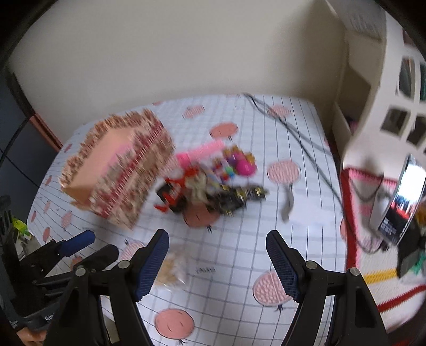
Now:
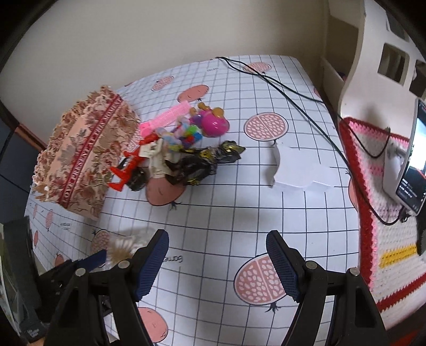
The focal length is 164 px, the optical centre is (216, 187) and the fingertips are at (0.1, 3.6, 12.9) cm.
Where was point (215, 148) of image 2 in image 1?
[248, 189]
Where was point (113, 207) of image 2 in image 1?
[150, 223]
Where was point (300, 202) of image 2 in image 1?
[304, 234]
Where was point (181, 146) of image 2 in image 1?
[221, 184]
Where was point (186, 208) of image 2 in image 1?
[219, 232]
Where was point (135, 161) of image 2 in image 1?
[181, 189]
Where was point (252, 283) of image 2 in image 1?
[266, 289]
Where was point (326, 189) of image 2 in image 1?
[323, 225]
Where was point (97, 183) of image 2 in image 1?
[136, 200]
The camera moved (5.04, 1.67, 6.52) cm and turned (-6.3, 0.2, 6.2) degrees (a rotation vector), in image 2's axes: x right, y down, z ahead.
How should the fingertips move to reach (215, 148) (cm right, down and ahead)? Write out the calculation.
In image 1: (248, 189)
Lens distortion: small
Corrected for the turn = (248, 189) rotated by (6.3, -0.2, -6.2) degrees = (247, 167)
Shift in x = 247 - 215 = 32 px
Pixels from centre = 247 - 216 = 31 px
Depth = (focal length * move right - pixels from centre * move ahead) / shift = (164 * 5.04 - 31 * 6.52) / 32 = (826.56 - 202.12) / 32 = 624.44 / 32 = 19.5 cm
Right of the camera = (x - centre x) * depth / focal length = (215 - 216) * 19.5 / 164 = -0.1 cm
Down from the camera = (y - centre y) * depth / focal length = (148 - 187) * 19.5 / 164 = -4.6 cm
From the fingertips = (right, down, depth) - fingertips = (-0.1, -4.6, 19.5) - (0.1, 3.6, 12.9) = (-0.2, -8.2, 6.6) cm
Is that point where the fingertips would close? no
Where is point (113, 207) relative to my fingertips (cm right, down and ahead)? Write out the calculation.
In image 1: (150, 223)
Lens distortion: too large to triangulate
Depth: about 23.8 cm
Right of the camera: about -17.4 cm
Down from the camera: about 3.4 cm
From the fingertips = (right, down, depth) - fingertips = (-17.4, 3.4, 23.8) - (0.1, 3.6, 12.9) = (-17.5, -0.2, 10.9) cm
Is that point where the fingertips would close? no
